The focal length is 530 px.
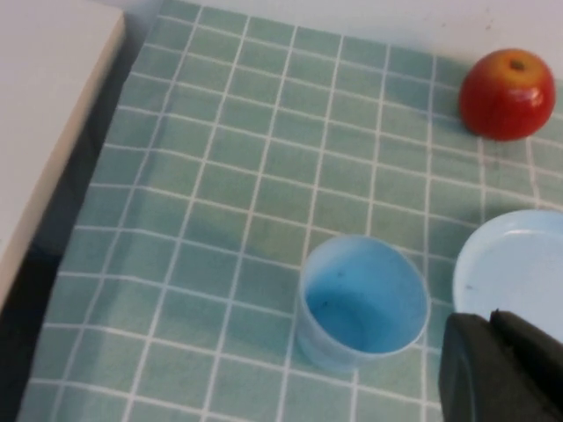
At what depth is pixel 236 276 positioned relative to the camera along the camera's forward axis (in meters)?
0.406

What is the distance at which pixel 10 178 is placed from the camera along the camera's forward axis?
431mm

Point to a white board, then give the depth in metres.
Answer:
[45,113], 0.470 metres

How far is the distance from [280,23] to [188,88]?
137 mm

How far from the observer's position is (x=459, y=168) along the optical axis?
19.47 inches

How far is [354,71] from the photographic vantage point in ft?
1.795

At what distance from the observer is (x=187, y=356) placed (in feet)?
1.215

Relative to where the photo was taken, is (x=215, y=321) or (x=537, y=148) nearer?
(x=215, y=321)

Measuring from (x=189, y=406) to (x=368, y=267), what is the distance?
0.149 metres

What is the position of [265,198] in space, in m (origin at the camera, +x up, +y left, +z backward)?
(0.015, 0.016, -0.449)

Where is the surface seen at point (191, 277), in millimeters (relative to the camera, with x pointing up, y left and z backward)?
(-46, 69, -401)

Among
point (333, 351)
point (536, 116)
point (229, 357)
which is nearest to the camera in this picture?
point (333, 351)

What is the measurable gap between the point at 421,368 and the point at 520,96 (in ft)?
0.818

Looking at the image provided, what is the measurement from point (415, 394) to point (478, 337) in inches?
11.84

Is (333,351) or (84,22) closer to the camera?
(333,351)

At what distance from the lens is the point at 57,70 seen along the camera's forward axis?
1.634 ft

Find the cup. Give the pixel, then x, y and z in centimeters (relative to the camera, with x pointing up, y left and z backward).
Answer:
[361,299], at (-6.0, -5.6, -38.5)

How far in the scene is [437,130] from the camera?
0.518 m

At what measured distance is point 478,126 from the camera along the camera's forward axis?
19.70 inches
